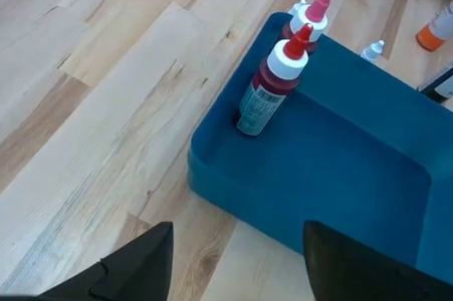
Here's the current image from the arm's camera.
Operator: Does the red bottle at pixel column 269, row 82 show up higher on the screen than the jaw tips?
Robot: Yes.
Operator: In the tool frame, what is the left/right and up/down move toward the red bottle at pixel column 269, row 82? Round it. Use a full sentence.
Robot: Centering the claw on the red bottle at pixel column 269, row 82 means moving it 0.03 metres right and 0.04 metres up.
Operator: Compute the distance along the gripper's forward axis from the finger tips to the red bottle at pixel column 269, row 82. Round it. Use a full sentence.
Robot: Counting only the direction the gripper points, the red bottle at pixel column 269, row 82 is ahead of the jaw tips by 0.17 metres.
